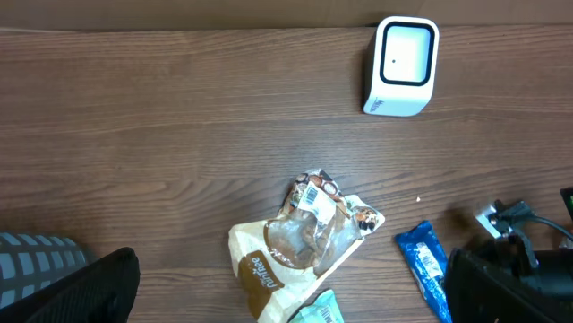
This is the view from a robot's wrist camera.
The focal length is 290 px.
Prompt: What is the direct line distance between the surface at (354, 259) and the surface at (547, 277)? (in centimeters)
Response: about 21.4 centimeters

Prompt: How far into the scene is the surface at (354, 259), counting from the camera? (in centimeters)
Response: about 41.8 centimeters

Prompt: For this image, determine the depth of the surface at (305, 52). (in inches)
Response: about 19.0 inches

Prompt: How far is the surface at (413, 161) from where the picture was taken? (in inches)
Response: about 17.8 inches

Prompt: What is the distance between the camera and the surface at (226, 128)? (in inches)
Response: about 17.7 inches

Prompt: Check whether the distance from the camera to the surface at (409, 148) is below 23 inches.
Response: yes

